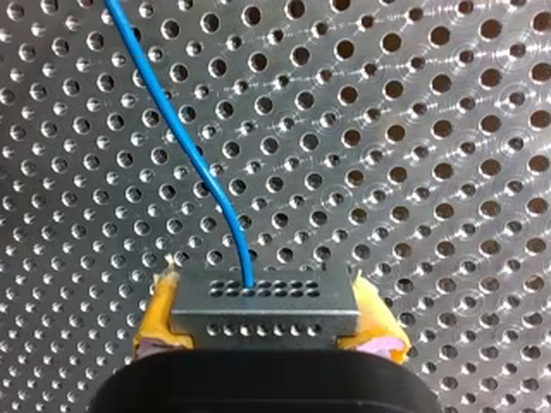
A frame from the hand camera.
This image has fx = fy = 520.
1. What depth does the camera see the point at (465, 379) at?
28.1 cm.
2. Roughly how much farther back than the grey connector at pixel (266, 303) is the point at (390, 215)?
14.5 cm.
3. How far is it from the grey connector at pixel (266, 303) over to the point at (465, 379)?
21.0 cm.
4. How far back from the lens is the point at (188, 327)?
11.2 cm.
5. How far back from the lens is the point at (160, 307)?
11.9 cm.
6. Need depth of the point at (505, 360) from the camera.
27.3 cm.
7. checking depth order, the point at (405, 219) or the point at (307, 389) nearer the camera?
The point at (307, 389).
